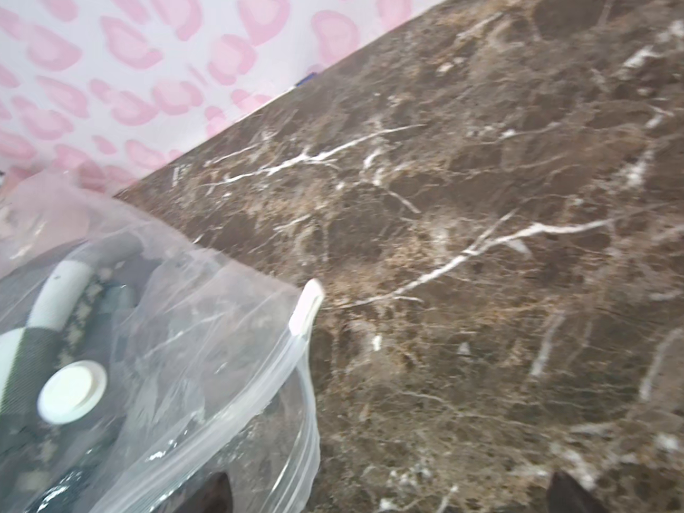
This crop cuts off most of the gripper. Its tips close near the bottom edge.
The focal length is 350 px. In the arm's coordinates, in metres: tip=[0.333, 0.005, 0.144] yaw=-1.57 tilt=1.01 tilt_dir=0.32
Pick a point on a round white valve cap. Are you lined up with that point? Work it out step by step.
Round white valve cap: pixel (70, 392)
Going straight down, the gripper lands at: (491, 489)
Gap right in the picture ≈ -0.358 m
Gap up in the picture ≈ 0.067 m
Picture right, in the arm's axes = (cos(yaw), sin(yaw)) = (cos(-1.57), sin(-1.57)) = (0.001, -1.000)
Picture up, in the arm's axes = (-sin(yaw), cos(yaw)) = (1.000, 0.001)
Move = gap right * picture right + gap up * picture up = -0.358 * (0.001, -1.000) + 0.067 * (1.000, 0.001) = (0.067, 0.358) m
Goal = tip + move = (0.333, 0.005) + (0.067, 0.358) = (0.400, 0.363) m
Length of the move = sqrt(0.067^2 + 0.358^2) = 0.364 m
Lined up (within 0.02 m)? 0.364 >= 0.02, so no
